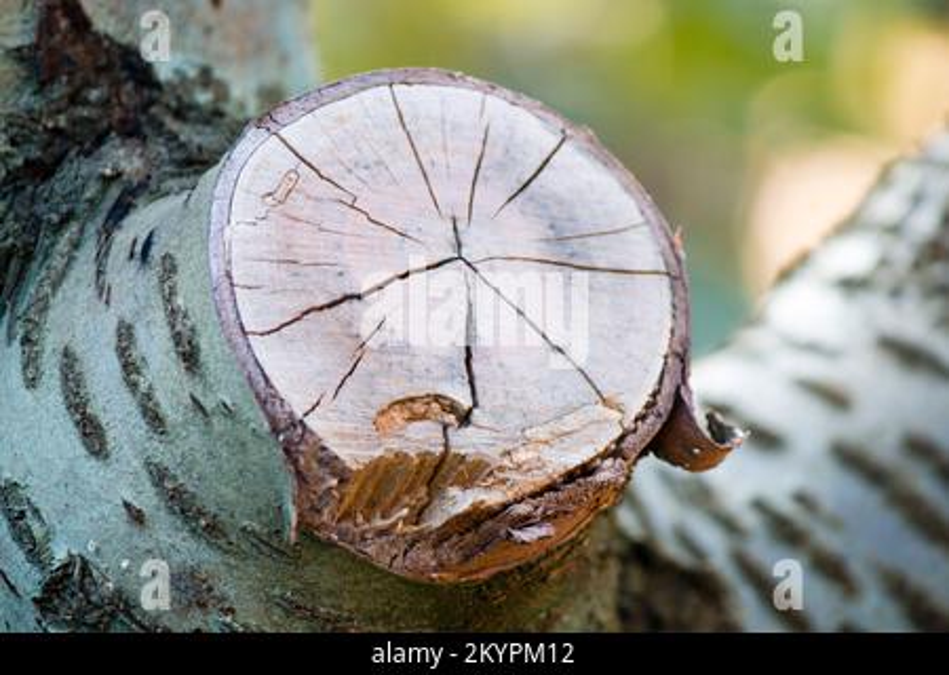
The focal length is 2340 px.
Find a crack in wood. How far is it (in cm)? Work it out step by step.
Location: (351, 296)
Edges: (245, 334), (456, 256)
Apparent size = sqrt((456 - 245)**2 + (334 - 256)**2) = 225 px
True size ~ 4.6 cm
Depth = focal length * true size / apparent size = 2340 * 4.6 / 225 = 47.8 cm
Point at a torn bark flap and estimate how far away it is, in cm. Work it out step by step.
Location: (694, 437)
Edges: (659, 431), (741, 444)
Apparent size = sqrt((741 - 659)**2 + (444 - 431)**2) = 83 px
True size ~ 1.8 cm
Depth = focal length * true size / apparent size = 2340 * 1.8 / 83 = 50.7 cm
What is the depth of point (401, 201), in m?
0.494
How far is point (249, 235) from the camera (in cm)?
47.7
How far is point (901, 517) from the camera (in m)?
0.639
